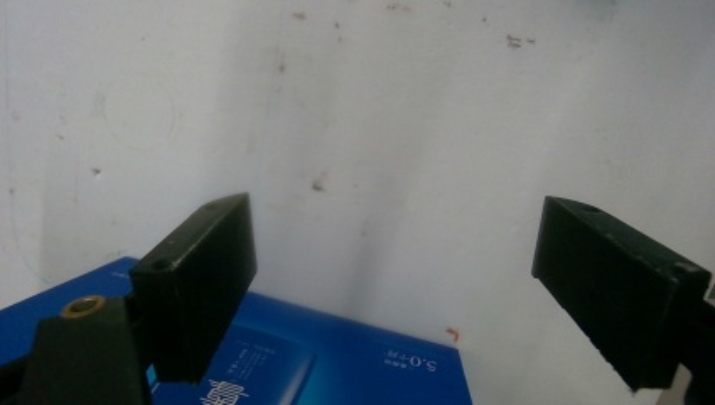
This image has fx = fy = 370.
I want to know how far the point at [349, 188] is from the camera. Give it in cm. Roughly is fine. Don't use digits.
Twenty-three centimetres.
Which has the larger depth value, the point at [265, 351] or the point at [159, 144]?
The point at [159, 144].
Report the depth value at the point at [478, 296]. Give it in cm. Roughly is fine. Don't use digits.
Twenty-four centimetres.
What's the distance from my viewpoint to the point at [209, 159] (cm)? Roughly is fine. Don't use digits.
Twenty-four centimetres.
